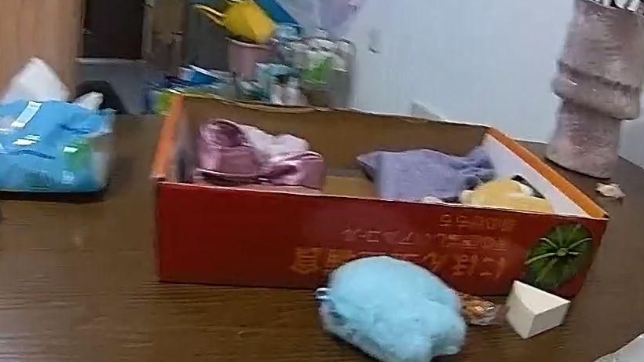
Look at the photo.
which one is more distant the red cardboard box or the pink satin cloth
=> The pink satin cloth.
Quick check: width of the blue plush toy?
=> 8.7 cm.
Of the blue tissue pack at (18, 145) and the blue plush toy, which is a longer way from the camera?
=> The blue tissue pack.
Distance between the blue tissue pack at (18, 145) and the pink satin cloth at (232, 156) please
=> 17.8 cm.
